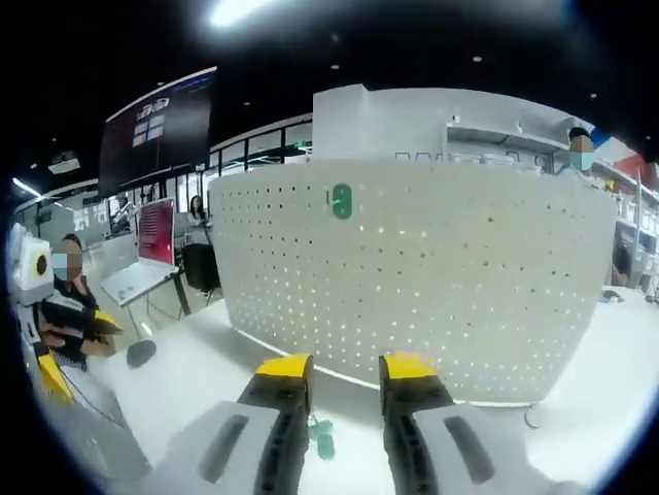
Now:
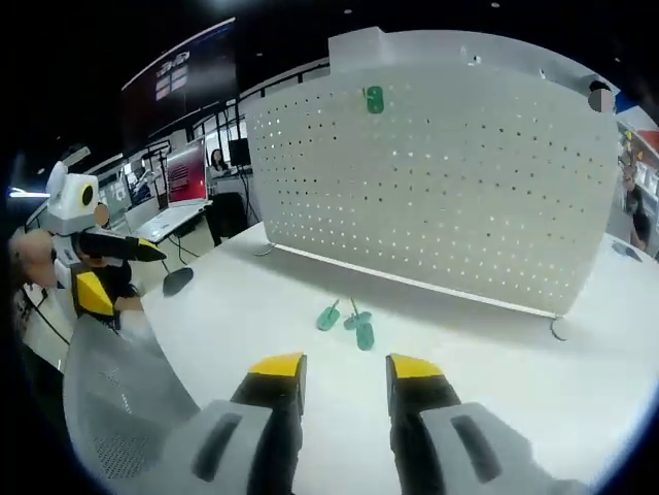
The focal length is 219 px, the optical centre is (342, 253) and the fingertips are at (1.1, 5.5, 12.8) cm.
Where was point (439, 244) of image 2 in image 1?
[409, 345]
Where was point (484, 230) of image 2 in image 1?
[460, 329]
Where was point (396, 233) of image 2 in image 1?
[362, 333]
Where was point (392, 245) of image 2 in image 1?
[357, 344]
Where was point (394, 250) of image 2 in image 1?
[359, 348]
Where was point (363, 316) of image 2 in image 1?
[324, 425]
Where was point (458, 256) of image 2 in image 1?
[431, 356]
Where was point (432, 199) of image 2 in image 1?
[403, 303]
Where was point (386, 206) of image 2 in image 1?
[351, 311]
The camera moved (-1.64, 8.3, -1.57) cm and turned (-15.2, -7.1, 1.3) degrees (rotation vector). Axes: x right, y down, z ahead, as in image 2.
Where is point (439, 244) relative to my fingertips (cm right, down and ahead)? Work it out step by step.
In image 1: (409, 345)
Lens distortion: too large to triangulate
Depth ≈ 32.8 cm
Right of the camera ≈ 15.5 cm
Down from the camera ≈ -1.4 cm
From the fingertips = (right, down, depth) - fingertips = (15.5, -1.4, 32.8) - (1.1, 5.5, 12.8) = (14.4, -6.9, 20.0) cm
Between the fingers? no
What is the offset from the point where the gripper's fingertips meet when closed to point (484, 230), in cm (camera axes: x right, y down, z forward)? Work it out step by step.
In image 1: (460, 329)
Lens distortion: too large to triangulate
Depth ≈ 27.4 cm
Right of the camera ≈ 21.0 cm
Down from the camera ≈ -3.4 cm
From the fingertips = (right, down, depth) - fingertips = (21.0, -3.4, 27.4) - (1.1, 5.5, 12.8) = (19.9, -8.9, 14.6) cm
Between the fingers? no
